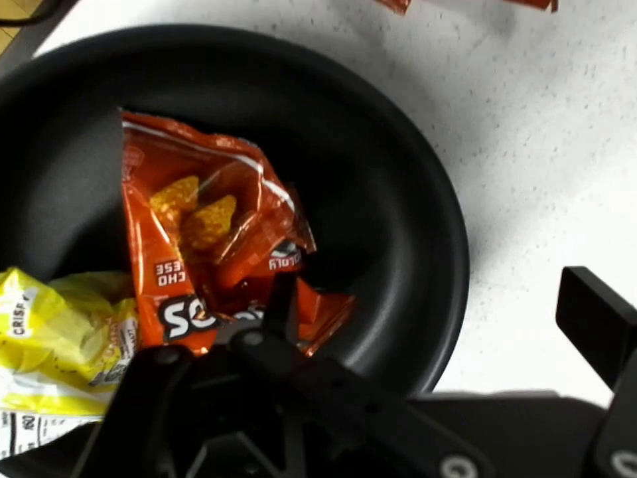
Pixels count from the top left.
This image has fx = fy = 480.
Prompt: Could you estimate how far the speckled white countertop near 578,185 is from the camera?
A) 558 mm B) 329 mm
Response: B

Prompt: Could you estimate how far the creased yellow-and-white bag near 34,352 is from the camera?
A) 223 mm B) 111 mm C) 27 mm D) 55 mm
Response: A

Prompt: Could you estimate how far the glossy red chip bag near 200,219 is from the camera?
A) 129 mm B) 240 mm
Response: B

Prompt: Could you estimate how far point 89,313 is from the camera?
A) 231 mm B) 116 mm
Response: A

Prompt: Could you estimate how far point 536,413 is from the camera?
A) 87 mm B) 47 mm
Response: A

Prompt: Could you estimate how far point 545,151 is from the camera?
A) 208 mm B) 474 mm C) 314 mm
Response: C

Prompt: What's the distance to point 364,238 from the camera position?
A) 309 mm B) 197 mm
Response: A

